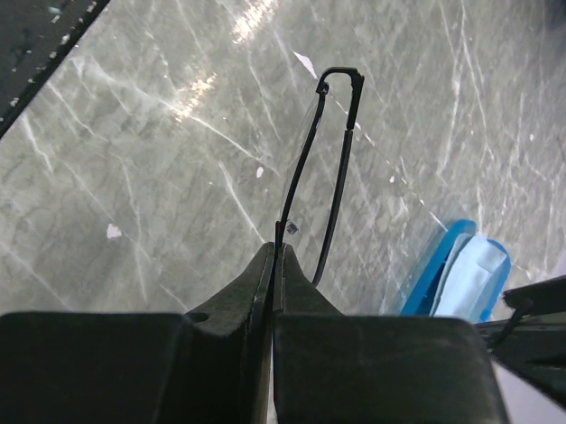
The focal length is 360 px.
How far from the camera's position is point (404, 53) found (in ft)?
1.014

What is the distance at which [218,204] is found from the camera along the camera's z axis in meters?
0.253

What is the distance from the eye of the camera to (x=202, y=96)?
23.0cm

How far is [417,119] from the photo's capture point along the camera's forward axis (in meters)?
0.337

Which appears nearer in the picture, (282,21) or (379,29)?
(282,21)

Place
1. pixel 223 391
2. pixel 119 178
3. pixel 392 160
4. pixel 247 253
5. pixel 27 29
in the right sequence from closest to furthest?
pixel 223 391
pixel 27 29
pixel 119 178
pixel 247 253
pixel 392 160

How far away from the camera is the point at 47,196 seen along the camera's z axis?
19.9 centimetres

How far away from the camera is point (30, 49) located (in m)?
0.180

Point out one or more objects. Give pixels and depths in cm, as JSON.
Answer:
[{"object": "sunglasses", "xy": [340, 180], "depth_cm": 30.3}]

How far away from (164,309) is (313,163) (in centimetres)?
15.7

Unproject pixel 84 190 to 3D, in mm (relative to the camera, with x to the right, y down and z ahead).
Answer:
(-116, -12, 208)

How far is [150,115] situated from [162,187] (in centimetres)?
4.5

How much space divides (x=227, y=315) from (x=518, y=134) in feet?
1.604

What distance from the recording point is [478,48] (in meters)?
0.359

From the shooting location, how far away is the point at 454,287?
41.4 cm

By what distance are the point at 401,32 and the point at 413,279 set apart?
25.4 cm

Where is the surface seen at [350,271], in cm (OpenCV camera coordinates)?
(6.5, 5.7, 34.0)

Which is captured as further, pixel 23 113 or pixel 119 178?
pixel 119 178
